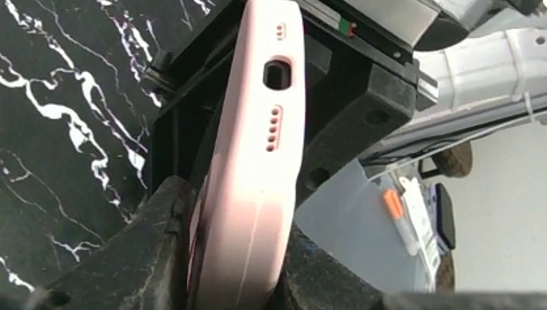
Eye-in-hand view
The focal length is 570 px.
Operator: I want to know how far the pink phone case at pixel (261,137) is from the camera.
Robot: The pink phone case at pixel (261,137) is at a depth of 94 mm.
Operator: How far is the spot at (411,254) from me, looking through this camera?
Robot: The depth of the spot at (411,254) is 949 mm.
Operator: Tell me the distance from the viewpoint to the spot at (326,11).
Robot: The spot at (326,11) appears at a camera distance of 178 mm.
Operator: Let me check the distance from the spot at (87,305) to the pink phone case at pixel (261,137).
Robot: The straight-line distance between the spot at (87,305) and the pink phone case at pixel (261,137) is 39 mm.
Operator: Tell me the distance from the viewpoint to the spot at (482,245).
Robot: The spot at (482,245) sits 2729 mm from the camera.
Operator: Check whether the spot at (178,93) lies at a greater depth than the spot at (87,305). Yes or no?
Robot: Yes.
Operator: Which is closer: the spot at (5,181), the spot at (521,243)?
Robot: Comparing how far the spot at (5,181) and the spot at (521,243) are from the camera, the nearer is the spot at (5,181).
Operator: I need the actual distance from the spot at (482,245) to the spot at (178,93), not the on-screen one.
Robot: The spot at (482,245) and the spot at (178,93) sit about 2733 mm from each other.
